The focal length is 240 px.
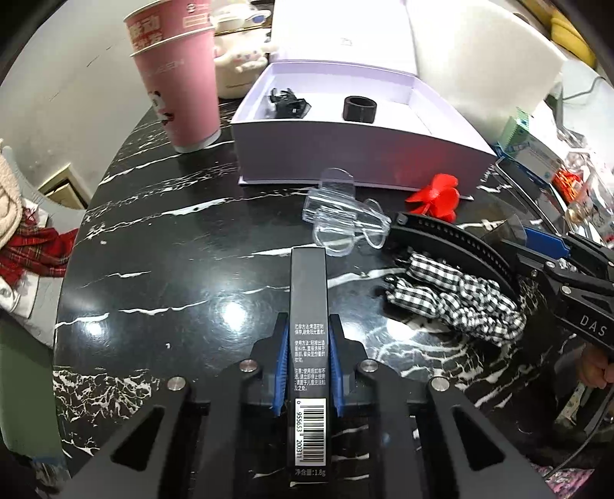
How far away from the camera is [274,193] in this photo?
7.18 inches

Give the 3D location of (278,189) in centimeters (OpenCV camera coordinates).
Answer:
(-2.2, -5.7, 18.4)

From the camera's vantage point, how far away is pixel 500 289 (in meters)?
0.110

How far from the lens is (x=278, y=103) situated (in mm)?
220

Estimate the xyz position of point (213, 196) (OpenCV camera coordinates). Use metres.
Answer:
(-0.078, -0.053, 0.181)

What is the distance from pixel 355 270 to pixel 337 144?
0.090m

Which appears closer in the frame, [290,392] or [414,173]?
[290,392]

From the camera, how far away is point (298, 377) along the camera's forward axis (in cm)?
9.1

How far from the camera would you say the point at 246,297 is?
13.8 centimetres

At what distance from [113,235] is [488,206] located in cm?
37.1

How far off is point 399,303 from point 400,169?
110mm

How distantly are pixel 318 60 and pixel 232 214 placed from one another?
27.2 cm

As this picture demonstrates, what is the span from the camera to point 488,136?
255mm

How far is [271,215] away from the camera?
0.558 feet

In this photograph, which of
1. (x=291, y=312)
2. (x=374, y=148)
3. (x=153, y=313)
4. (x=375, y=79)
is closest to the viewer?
(x=291, y=312)

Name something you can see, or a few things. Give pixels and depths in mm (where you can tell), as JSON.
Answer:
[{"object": "black toothed band", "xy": [453, 238]}, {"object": "black marble table", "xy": [153, 249], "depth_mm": 154}, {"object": "checked scrunchie", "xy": [456, 299], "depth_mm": 115}, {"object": "long black carton", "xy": [307, 326], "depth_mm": 103}, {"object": "red clip", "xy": [437, 195], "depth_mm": 150}]

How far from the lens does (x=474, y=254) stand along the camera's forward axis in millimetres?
117

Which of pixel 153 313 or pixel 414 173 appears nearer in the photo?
pixel 153 313
